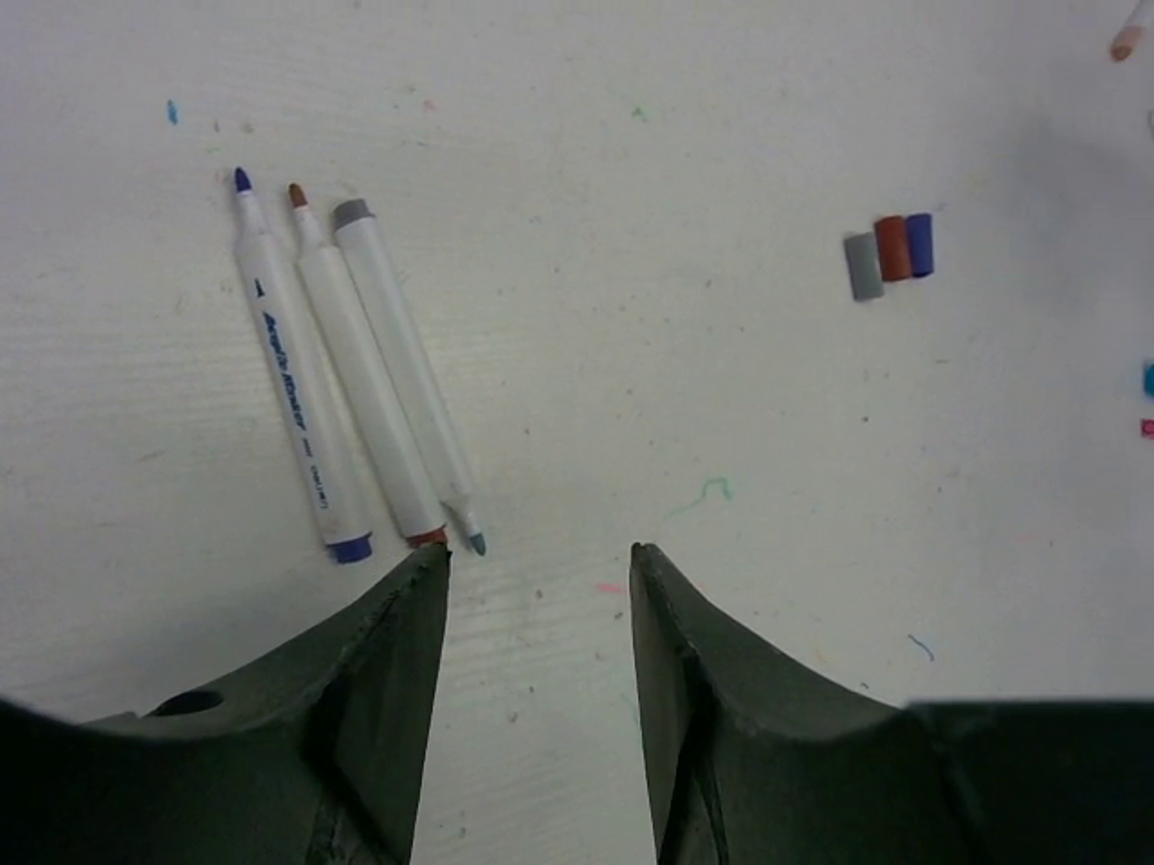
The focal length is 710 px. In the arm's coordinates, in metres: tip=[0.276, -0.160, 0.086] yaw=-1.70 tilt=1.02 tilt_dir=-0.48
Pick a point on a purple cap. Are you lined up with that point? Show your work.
Purple cap: at (354, 550)
Going straight down, the gripper lands at: (431, 535)
Error right in the picture ≈ -0.025 m
Error up in the picture ≈ -0.003 m
Picture right, in the arm's axes = (cos(yaw), sin(yaw)) = (cos(-1.70), sin(-1.70)) = (-0.129, -0.992)
Picture up, in the arm's axes = (-sin(yaw), cos(yaw)) = (0.992, -0.129)
Move = error right × picture right + error up × picture up = -0.025 × (-0.129, -0.992) + (-0.003) × (0.992, -0.129) = (0.000, 0.025) m
New position = tip + move = (0.276, -0.160) + (0.000, 0.025) = (0.276, -0.135) m
Length of the move = √(0.000² + 0.025²) = 0.025 m
Lined up (within 0.02 m)? 0.025 ≥ 0.02, so no
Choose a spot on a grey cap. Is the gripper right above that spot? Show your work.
Grey cap: at (350, 211)
Going straight down, the gripper lands at: (431, 535)
Error right in the picture ≈ -0.030 m
Error up in the picture ≈ 0.093 m
Picture right, in the arm's axes = (cos(yaw), sin(yaw)) = (cos(-1.70), sin(-1.70)) = (-0.129, -0.992)
Picture up, in the arm's axes = (-sin(yaw), cos(yaw)) = (0.992, -0.129)
Move = error right × picture right + error up × picture up = -0.030 × (-0.129, -0.992) + 0.093 × (0.992, -0.129) = (0.096, 0.018) m
New position = tip + move = (0.276, -0.160) + (0.096, 0.018) = (0.372, -0.142) m
Length of the move = √(0.096² + 0.018²) = 0.098 m
Lined up (within 0.02 m)? 0.098 ≥ 0.02, so no
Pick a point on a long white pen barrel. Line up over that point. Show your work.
Long white pen barrel: at (285, 332)
Going straight down, the gripper lands at: (431, 535)
Error right in the picture ≈ -0.046 m
Error up in the picture ≈ 0.057 m
Picture right, in the arm's axes = (cos(yaw), sin(yaw)) = (cos(-1.70), sin(-1.70)) = (-0.129, -0.992)
Picture up, in the arm's axes = (-sin(yaw), cos(yaw)) = (0.992, -0.129)
Move = error right × picture right + error up × picture up = -0.046 × (-0.129, -0.992) + 0.057 × (0.992, -0.129) = (0.062, 0.038) m
New position = tip + move = (0.276, -0.160) + (0.062, 0.038) = (0.338, -0.122) m
Length of the move = √(0.062² + 0.038²) = 0.073 m
Lined up already (within 0.02 m)? 0.073 ≥ 0.02, so no
